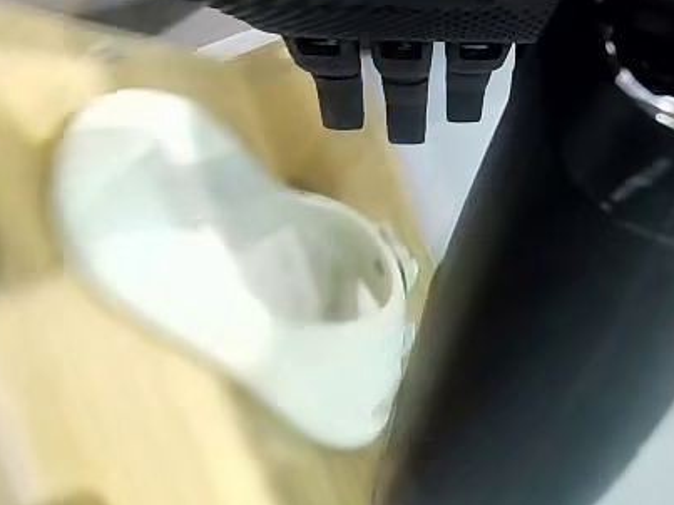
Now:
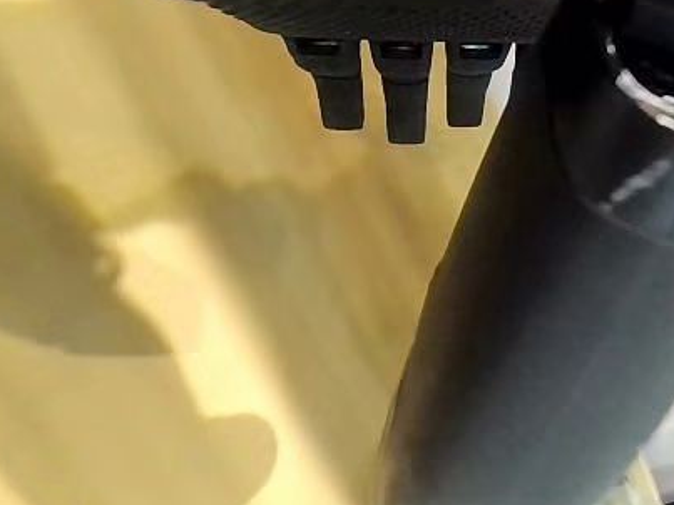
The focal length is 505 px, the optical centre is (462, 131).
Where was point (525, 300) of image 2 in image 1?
on the gripper
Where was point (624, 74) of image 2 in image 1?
on the gripper
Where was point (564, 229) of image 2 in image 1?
on the gripper
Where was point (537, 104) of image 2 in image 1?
on the gripper
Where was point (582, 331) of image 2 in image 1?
on the gripper
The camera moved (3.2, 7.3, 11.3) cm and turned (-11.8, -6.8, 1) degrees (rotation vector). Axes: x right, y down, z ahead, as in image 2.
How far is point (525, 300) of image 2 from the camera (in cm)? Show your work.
In image 1: it moves with the camera, so can't triangulate
Depth by eye: about 7.0 cm
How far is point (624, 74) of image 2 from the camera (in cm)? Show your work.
In image 1: it moves with the camera, so can't triangulate
Depth by eye: about 5.7 cm
